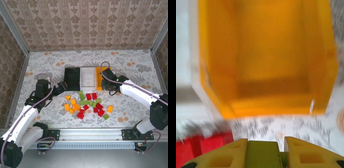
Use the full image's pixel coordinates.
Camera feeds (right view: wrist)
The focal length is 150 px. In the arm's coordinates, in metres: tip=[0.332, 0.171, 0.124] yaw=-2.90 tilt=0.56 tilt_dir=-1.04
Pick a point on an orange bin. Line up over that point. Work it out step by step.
Orange bin: pixel (266, 56)
Going straight down, the gripper lands at: (265, 144)
Offset right in the image ≈ -0.013 m
Offset up in the image ≈ 0.092 m
Image right, in the arm's axes = (cos(yaw), sin(yaw)) = (cos(-2.90), sin(-2.90)) = (-0.971, -0.239)
Image up, in the arm's axes = (-sin(yaw), cos(yaw)) = (0.239, -0.971)
Move = offset right × image right + offset up × image up = -0.013 × (-0.971, -0.239) + 0.092 × (0.239, -0.971) = (0.035, -0.086) m
Target = tip + move = (0.332, 0.171) + (0.035, -0.086) = (0.367, 0.085) m
Distance to move = √(0.035² + (-0.086)²) = 0.093 m
Already lined up (within 0.02 m)? 0.093 ≥ 0.02, so no
